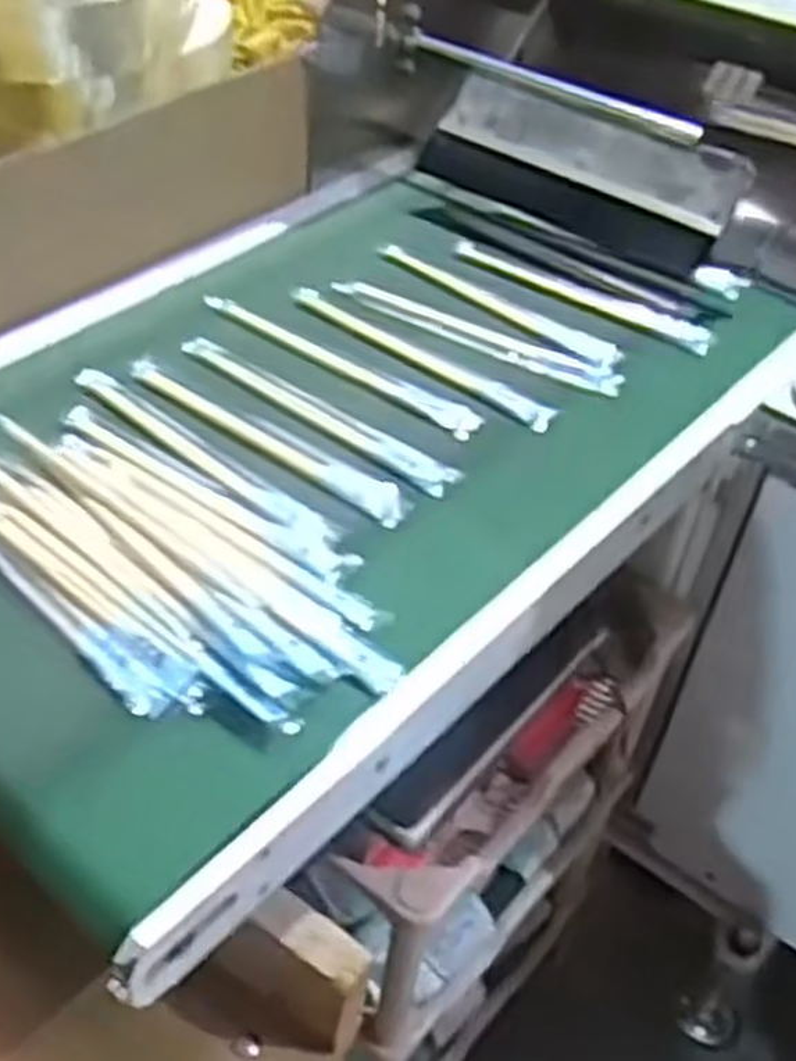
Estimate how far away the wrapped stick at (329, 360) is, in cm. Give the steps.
Endpoints: (219, 297), (477, 431)
Real size ≈ 20.1 cm
Size in the image = sqrt((477 - 219)^2 + (431 - 297)^2) = 291 px
Focal length ≈ 1110 px
Depth = focal length * real size / size in the image = 1110 * 20.1 / 291 = 76.7 cm
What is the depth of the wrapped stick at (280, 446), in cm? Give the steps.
Endpoints: (135, 362), (404, 519)
Real size ≈ 19.9 cm
Size in the image = sqrt((404 - 135)^2 + (519 - 362)^2) = 311 px
Depth = focal length * real size / size in the image = 1110 * 19.9 / 311 = 71.0 cm
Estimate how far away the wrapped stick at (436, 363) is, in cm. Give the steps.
Endpoints: (294, 292), (549, 423)
Real size ≈ 20.0 cm
Size in the image = sqrt((549 - 294)^2 + (423 - 292)^2) = 287 px
Depth = focal length * real size / size in the image = 1110 * 20.0 / 287 = 77.4 cm
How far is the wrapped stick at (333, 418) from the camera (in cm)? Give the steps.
Endpoints: (186, 341), (449, 487)
Real size ≈ 19.7 cm
Size in the image = sqrt((449 - 186)^2 + (487 - 341)^2) = 301 px
Depth = focal length * real size / size in the image = 1110 * 19.7 / 301 = 72.6 cm
